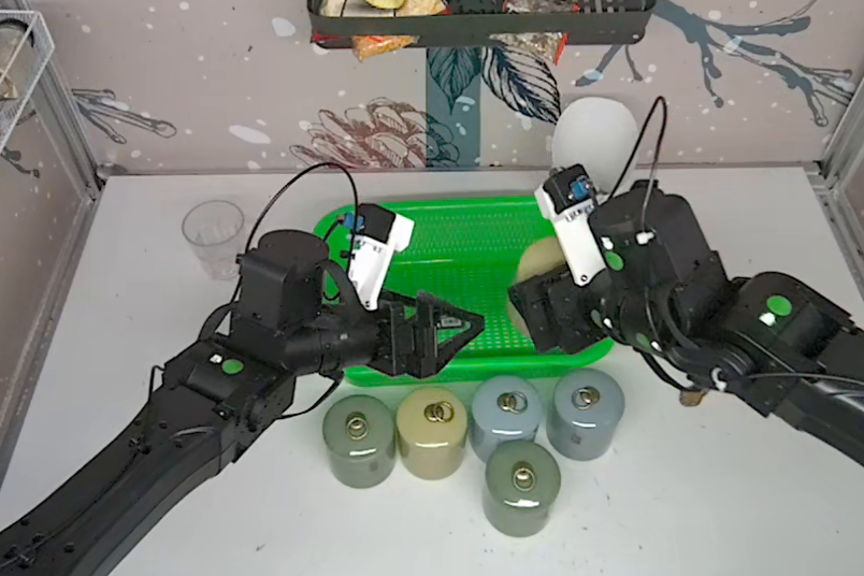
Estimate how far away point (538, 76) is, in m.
1.17
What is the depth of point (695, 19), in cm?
110.2
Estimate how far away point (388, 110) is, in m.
1.20
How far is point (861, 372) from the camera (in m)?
0.47
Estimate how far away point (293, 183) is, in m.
0.59
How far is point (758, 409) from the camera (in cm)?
51.4
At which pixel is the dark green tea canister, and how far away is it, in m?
(359, 430), 0.847 m
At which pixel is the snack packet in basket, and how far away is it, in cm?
(518, 0), 92.5 cm
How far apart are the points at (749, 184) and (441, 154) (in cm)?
48.5
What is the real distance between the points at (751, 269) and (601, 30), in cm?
42.5
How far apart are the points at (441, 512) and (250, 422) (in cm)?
39.0
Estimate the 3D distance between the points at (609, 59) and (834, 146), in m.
0.40
